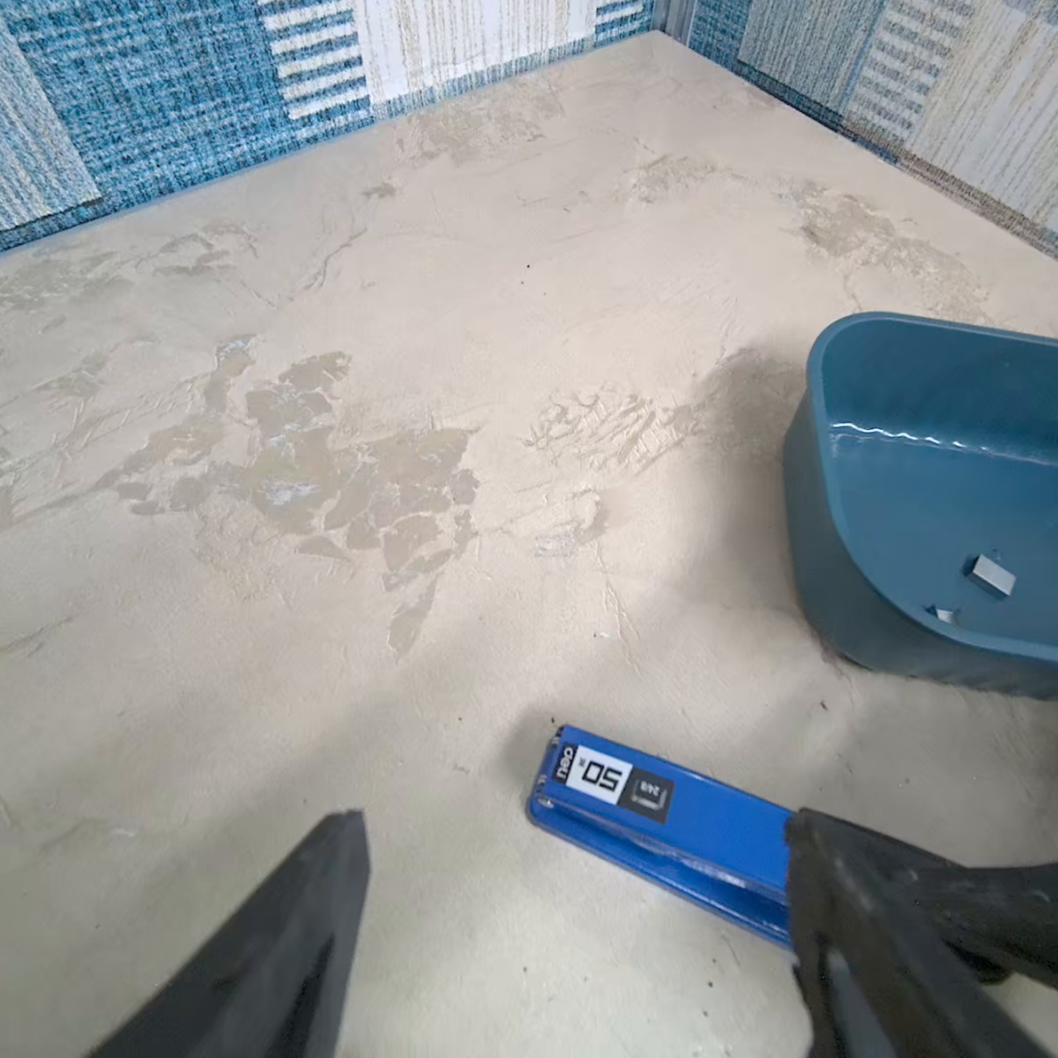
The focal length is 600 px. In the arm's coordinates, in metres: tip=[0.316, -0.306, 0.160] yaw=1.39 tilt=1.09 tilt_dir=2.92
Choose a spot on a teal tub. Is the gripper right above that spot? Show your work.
Teal tub: at (824, 508)
Going straight down, the gripper lands at: (537, 915)
Offset right in the image ≈ 0.110 m
Offset up in the image ≈ 0.124 m
Image right, in the arm's axes = (cos(yaw), sin(yaw)) = (cos(1.39), sin(1.39)) = (0.180, 0.984)
Image up, in the arm's axes = (-sin(yaw), cos(yaw)) = (-0.984, 0.180)
Move = offset right · image right + offset up · image up = 0.110 · (0.180, 0.984) + 0.124 · (-0.984, 0.180) = (-0.102, 0.131) m
Target = tip + move = (0.316, -0.306) + (-0.102, 0.131) = (0.214, -0.175) m
Length of the move = √((-0.102)² + 0.131²) = 0.166 m
Lined up (within 0.02 m)? 0.166 ≥ 0.02, so no
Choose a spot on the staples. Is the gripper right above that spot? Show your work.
Staples: at (990, 575)
Going straight down, the gripper lands at: (537, 915)
Offset right in the image ≈ 0.219 m
Offset up in the image ≈ 0.130 m
Image right, in the arm's axes = (cos(yaw), sin(yaw)) = (cos(1.39), sin(1.39)) = (0.180, 0.984)
Image up, in the arm's axes = (-sin(yaw), cos(yaw)) = (-0.984, 0.180)
Move = offset right · image right + offset up · image up = 0.219 · (0.180, 0.984) + 0.130 · (-0.984, 0.180) = (-0.089, 0.239) m
Target = tip + move = (0.316, -0.306) + (-0.089, 0.239) = (0.227, -0.067) m
Length of the move = √((-0.089)² + 0.239²) = 0.255 m
Lined up (within 0.02 m)? 0.255 ≥ 0.02, so no
